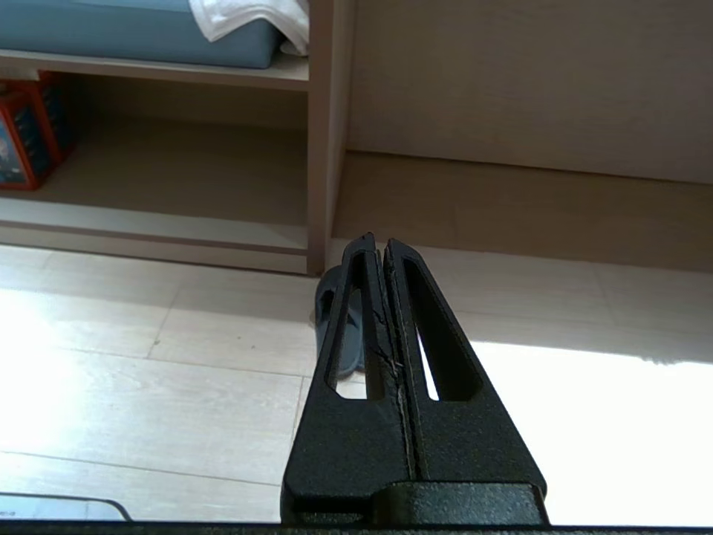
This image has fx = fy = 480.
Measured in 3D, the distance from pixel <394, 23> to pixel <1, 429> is 1.162 meters.
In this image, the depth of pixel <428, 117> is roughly 1.326 meters.
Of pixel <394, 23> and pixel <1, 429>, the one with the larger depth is pixel <394, 23>.
